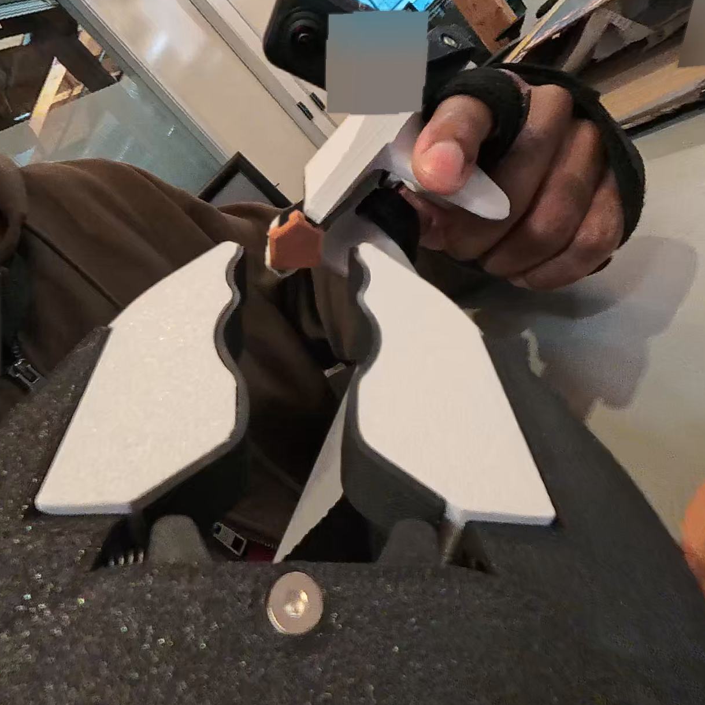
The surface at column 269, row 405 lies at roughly 0.350 metres from the camera.
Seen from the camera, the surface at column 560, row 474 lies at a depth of 0.076 metres.
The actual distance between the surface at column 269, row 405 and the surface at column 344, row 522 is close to 0.112 metres.
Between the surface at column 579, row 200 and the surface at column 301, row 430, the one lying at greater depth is the surface at column 301, row 430.
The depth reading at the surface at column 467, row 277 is 0.331 metres.
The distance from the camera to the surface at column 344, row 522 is 0.267 metres.
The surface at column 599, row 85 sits 0.460 metres from the camera.
